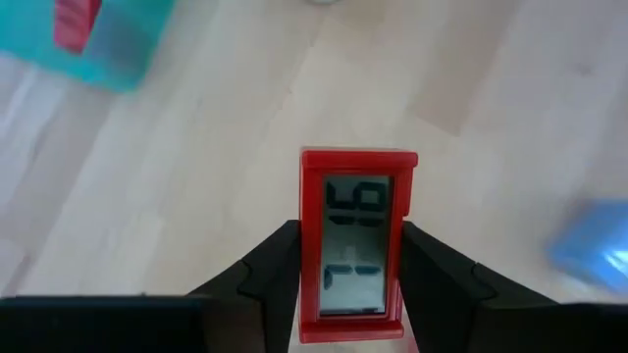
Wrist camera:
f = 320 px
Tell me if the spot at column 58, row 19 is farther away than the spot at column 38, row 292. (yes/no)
No.
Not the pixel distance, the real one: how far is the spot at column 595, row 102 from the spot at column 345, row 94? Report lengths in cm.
About 18.7 centimetres.
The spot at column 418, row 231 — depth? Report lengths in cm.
About 9.6 centimetres.
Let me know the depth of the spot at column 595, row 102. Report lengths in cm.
About 23.6 centimetres.
